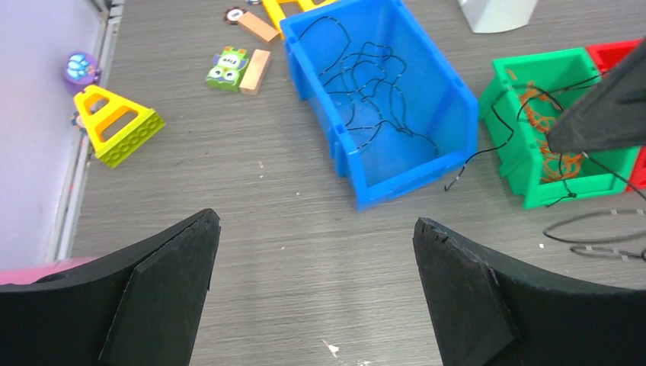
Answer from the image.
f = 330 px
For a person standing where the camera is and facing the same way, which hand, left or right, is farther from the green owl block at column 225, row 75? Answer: right
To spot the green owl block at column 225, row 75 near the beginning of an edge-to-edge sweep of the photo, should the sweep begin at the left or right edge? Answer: left
